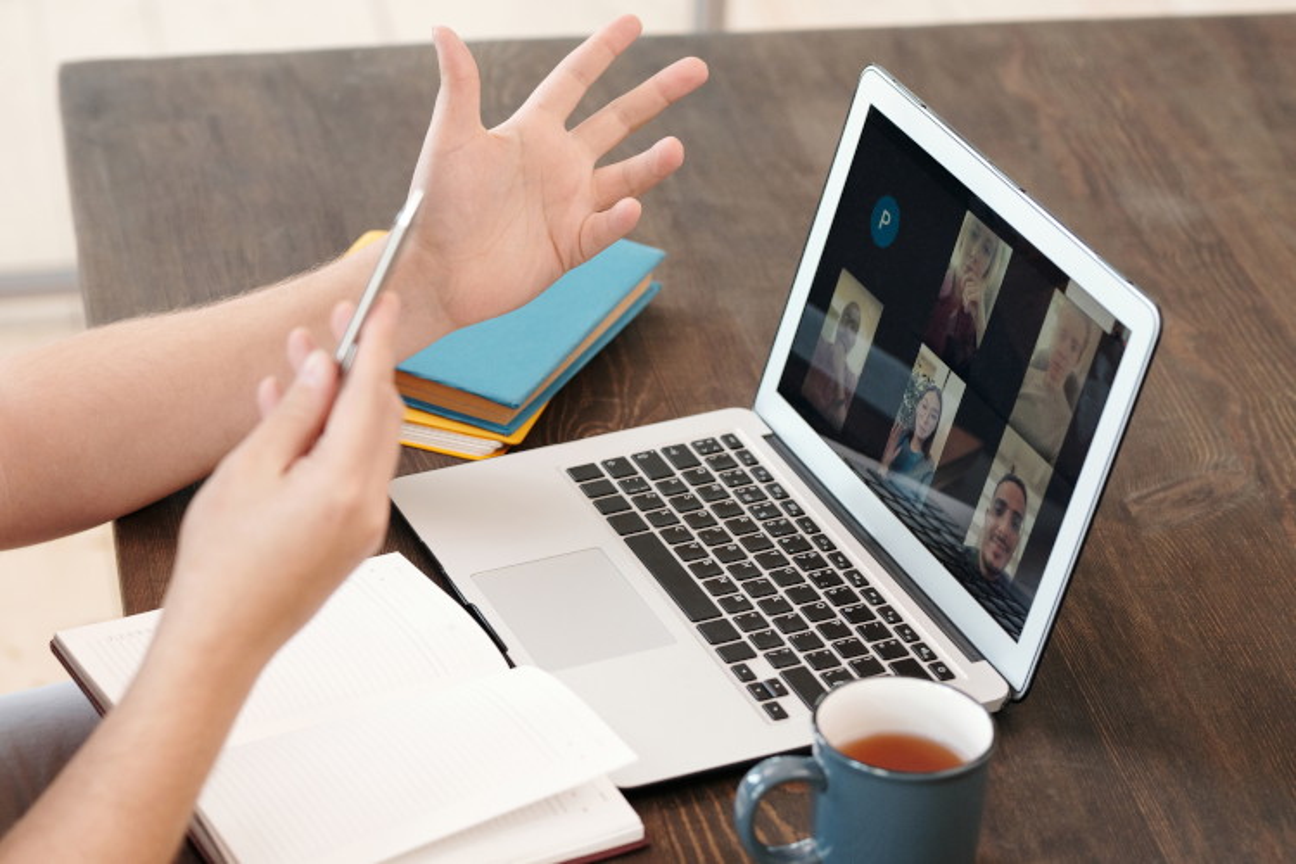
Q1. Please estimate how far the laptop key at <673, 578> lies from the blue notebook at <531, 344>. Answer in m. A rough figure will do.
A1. approx. 0.2 m

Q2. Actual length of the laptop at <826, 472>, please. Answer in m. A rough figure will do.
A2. approx. 0.3 m

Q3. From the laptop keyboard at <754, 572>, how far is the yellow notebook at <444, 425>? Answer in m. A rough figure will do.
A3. approx. 0.2 m

